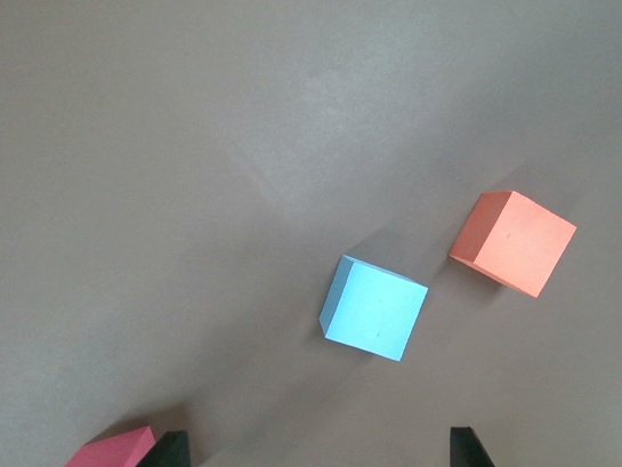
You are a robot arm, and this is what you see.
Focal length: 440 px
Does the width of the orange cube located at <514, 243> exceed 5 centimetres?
Yes
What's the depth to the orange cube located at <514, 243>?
33.1 centimetres
